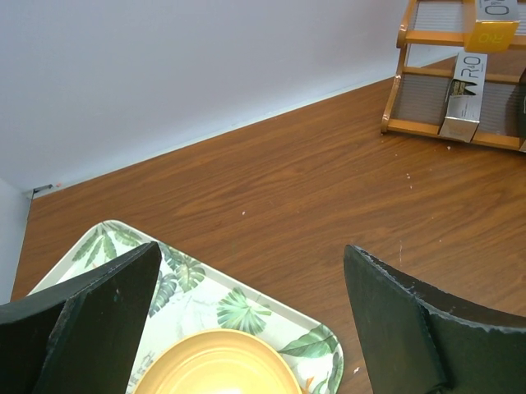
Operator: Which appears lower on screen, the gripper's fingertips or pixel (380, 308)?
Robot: Pixel (380, 308)
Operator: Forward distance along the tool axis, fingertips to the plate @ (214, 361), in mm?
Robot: About 27 mm
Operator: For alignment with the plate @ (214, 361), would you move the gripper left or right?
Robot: Left
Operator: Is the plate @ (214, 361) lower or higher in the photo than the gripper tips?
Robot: Lower
